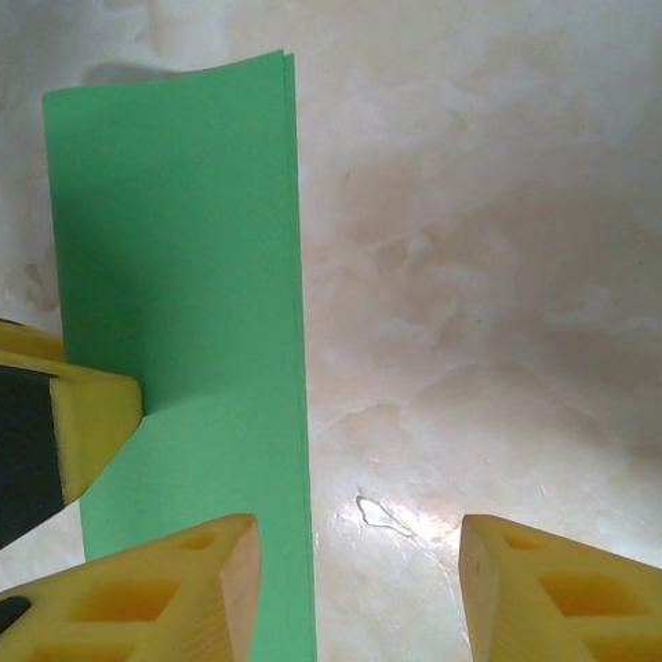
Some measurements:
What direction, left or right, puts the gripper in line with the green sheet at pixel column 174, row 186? left
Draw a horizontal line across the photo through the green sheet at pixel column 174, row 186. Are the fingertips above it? no
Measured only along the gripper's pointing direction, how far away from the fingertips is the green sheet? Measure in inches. approx. 4.0 in
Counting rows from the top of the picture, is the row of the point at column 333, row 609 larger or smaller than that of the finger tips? larger
